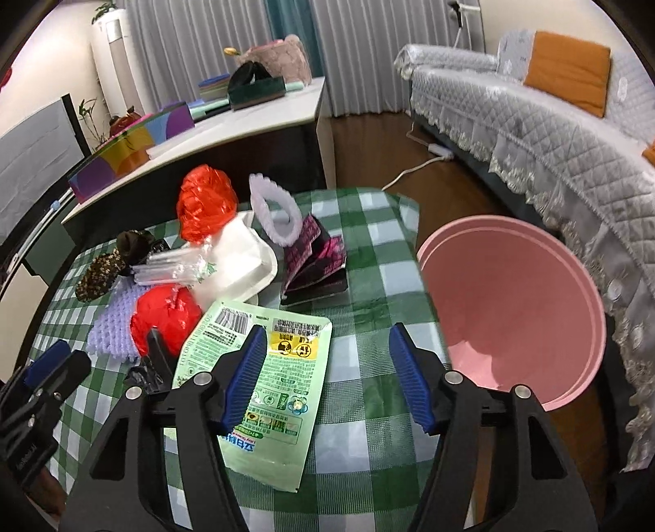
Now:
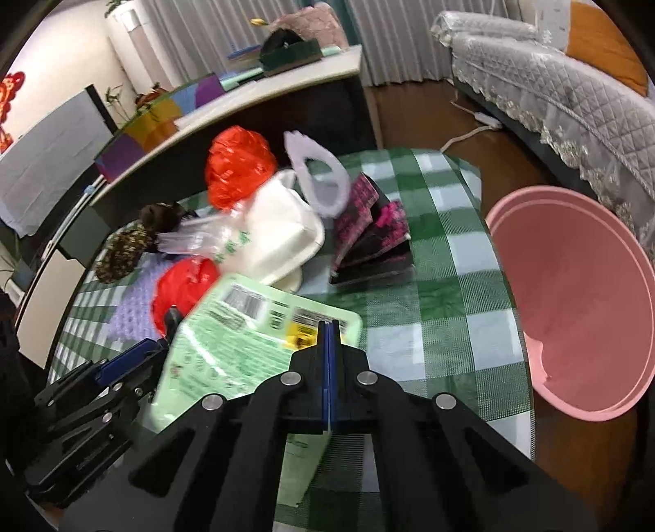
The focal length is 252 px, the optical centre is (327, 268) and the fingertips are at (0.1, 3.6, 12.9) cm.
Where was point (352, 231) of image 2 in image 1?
[298, 262]
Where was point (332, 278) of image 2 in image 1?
[282, 300]
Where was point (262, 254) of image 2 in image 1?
[226, 283]
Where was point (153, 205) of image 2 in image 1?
[128, 232]
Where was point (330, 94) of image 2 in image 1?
[288, 137]
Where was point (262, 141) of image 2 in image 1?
[226, 180]
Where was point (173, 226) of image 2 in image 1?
[146, 254]
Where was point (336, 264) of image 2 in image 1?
[285, 289]
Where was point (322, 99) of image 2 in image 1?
[282, 141]
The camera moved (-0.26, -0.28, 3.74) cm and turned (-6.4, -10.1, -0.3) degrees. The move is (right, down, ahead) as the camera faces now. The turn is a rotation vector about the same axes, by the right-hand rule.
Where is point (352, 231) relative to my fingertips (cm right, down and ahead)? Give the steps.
Same point in image 1: (298, 262)
Lens distortion: small
With the camera's turn undone = (298, 262) rotated by (6.4, 10.1, 0.3) degrees = (343, 234)
Disparity in x = 343 - 352 = -9 px, too small to triangulate
Depth by eye ~ 14.4 cm
Right of the camera = (x - centre x) * depth / focal length = (352 - 327) * 14.4 / 252 = 1.4 cm
Down from the camera = (y - centre y) * depth / focal length = (231 - 268) * 14.4 / 252 = -2.1 cm
Offset = (right, down, depth) - fingertips = (1.4, -2.1, 14.4) - (0.1, 3.6, 12.9) = (1.3, -5.7, 1.5) cm
Between the fingers? no
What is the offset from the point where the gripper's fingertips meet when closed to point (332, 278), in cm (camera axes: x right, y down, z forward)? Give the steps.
Same point in image 1: (282, 300)
Lens distortion: small
With the camera's turn undone = (282, 300) rotated by (6.4, 10.1, 0.3) degrees = (327, 271)
Disparity in y = 271 - 278 = -7 px, too small to triangulate
Depth by eye ~ 16.0 cm
Right of the camera = (x - centre x) * depth / focal length = (332 - 327) * 16.0 / 252 = 0.3 cm
Down from the camera = (y - centre y) * depth / focal length = (278 - 268) * 16.0 / 252 = 0.6 cm
Offset = (right, down, depth) - fingertips = (0.3, 0.6, 16.0) - (0.1, 3.6, 12.9) = (0.2, -3.0, 3.1) cm
Between the fingers? no
